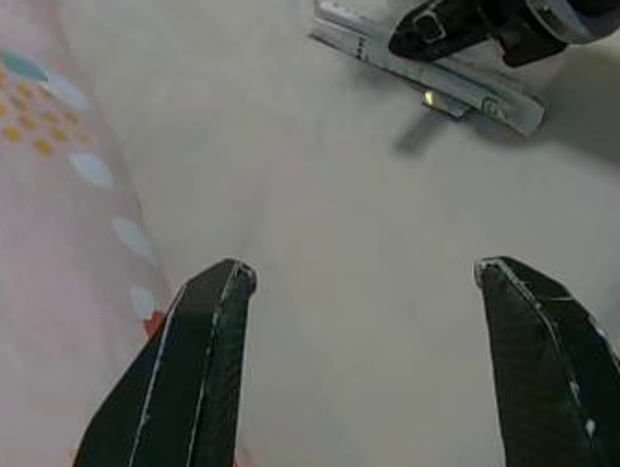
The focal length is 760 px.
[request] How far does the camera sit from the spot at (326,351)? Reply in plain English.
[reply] About 0.322 m from the camera.
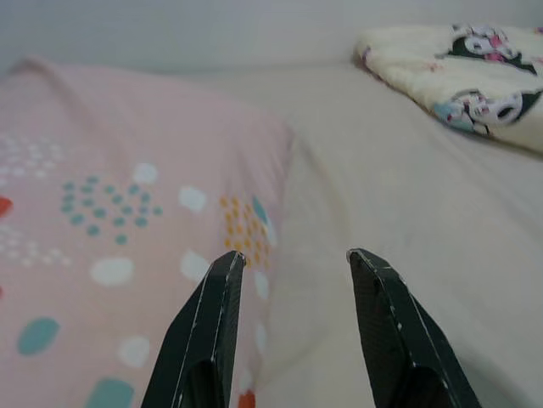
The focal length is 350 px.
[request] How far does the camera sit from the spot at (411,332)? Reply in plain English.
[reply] About 0.071 m from the camera.
